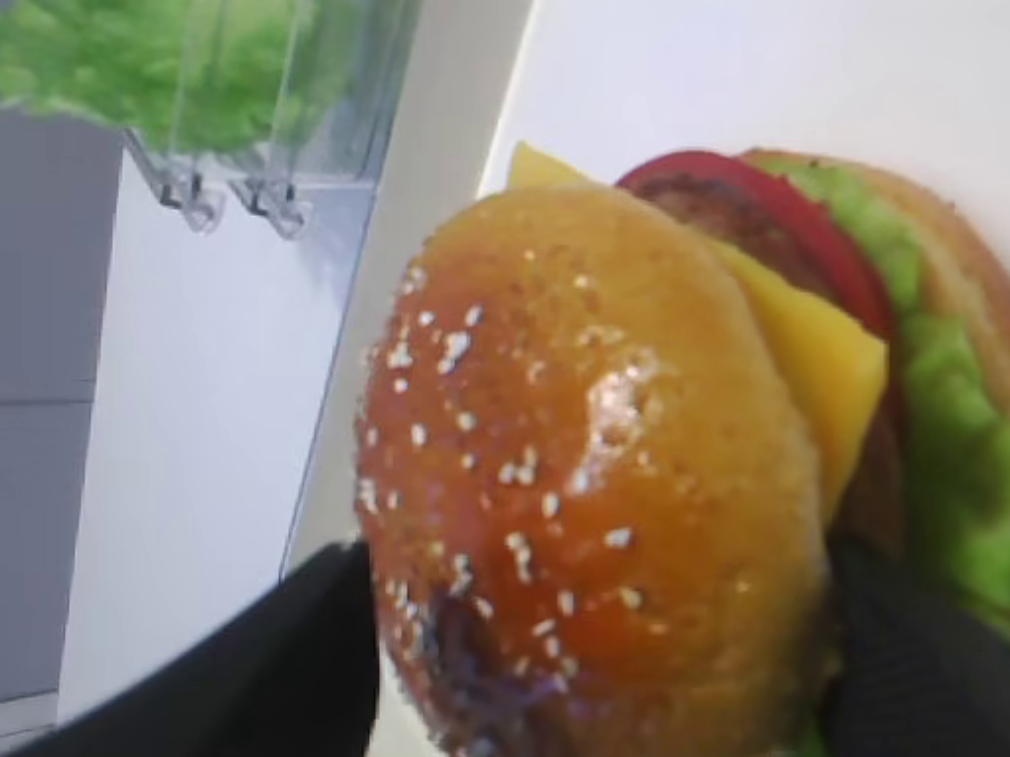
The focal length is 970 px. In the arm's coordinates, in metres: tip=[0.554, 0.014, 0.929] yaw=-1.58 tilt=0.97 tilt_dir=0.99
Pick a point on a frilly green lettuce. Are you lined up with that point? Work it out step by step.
Frilly green lettuce: pixel (975, 489)
Going straight down, the gripper lands at: (589, 645)
Error right in the image: about 0.028 m
Error up in the image: about 0.019 m
Image right, in the arm's axes = (cos(yaw), sin(yaw)) = (cos(-1.58), sin(-1.58)) = (-0.009, -1.000)
Image up, in the arm's axes = (-sin(yaw), cos(yaw)) = (1.000, -0.009)
Move = error right * image right + error up * image up = 0.028 * (-0.009, -1.000) + 0.019 * (1.000, -0.009) = (0.019, -0.028) m
Target = tip + move = (0.554, 0.014) + (0.019, -0.028) = (0.573, -0.014) m
Length of the move = sqrt(0.019^2 + (-0.028)^2) = 0.034 m
Lined up (within 0.02 m)? 0.034 >= 0.02, so no
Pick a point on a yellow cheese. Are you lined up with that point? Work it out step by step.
Yellow cheese: pixel (817, 370)
Going straight down, the gripper lands at: (589, 645)
Error right in the image: about 0.030 m
Error up in the image: about 0.032 m
Image right, in the arm's axes = (cos(yaw), sin(yaw)) = (cos(-1.58), sin(-1.58)) = (-0.009, -1.000)
Image up, in the arm's axes = (-sin(yaw), cos(yaw)) = (1.000, -0.009)
Move = error right * image right + error up * image up = 0.030 * (-0.009, -1.000) + 0.032 * (1.000, -0.009) = (0.032, -0.030) m
Target = tip + move = (0.554, 0.014) + (0.032, -0.030) = (0.586, -0.016) m
Length of the move = sqrt(0.032^2 + (-0.030)^2) = 0.044 m
Lined up (within 0.02 m)? 0.044 >= 0.02, so no
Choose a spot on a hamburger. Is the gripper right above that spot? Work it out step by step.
Hamburger: pixel (599, 528)
Going straight down, the gripper lands at: (589, 645)
Error right in the image: about 0.025 m
Error up in the image: about 0.015 m
Image right, in the arm's axes = (cos(yaw), sin(yaw)) = (cos(-1.58), sin(-1.58)) = (-0.009, -1.000)
Image up, in the arm's axes = (-sin(yaw), cos(yaw)) = (1.000, -0.009)
Move = error right * image right + error up * image up = 0.025 * (-0.009, -1.000) + 0.015 * (1.000, -0.009) = (0.015, -0.025) m
Target = tip + move = (0.554, 0.014) + (0.015, -0.025) = (0.569, -0.011) m
Length of the move = sqrt(0.015^2 + (-0.025)^2) = 0.029 m
Lined up (within 0.02 m)? 0.029 >= 0.02, so no
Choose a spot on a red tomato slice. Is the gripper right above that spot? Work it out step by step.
Red tomato slice: pixel (777, 212)
Going straight down, the gripper lands at: (589, 645)
Error right in the image: about 0.014 m
Error up in the image: about 0.056 m
Image right, in the arm's axes = (cos(yaw), sin(yaw)) = (cos(-1.58), sin(-1.58)) = (-0.009, -1.000)
Image up, in the arm's axes = (-sin(yaw), cos(yaw)) = (1.000, -0.009)
Move = error right * image right + error up * image up = 0.014 * (-0.009, -1.000) + 0.056 * (1.000, -0.009) = (0.056, -0.015) m
Target = tip + move = (0.554, 0.014) + (0.056, -0.015) = (0.610, -0.001) m
Length of the move = sqrt(0.056^2 + (-0.015)^2) = 0.058 m
Lined up (within 0.02 m)? 0.058 >= 0.02, so no
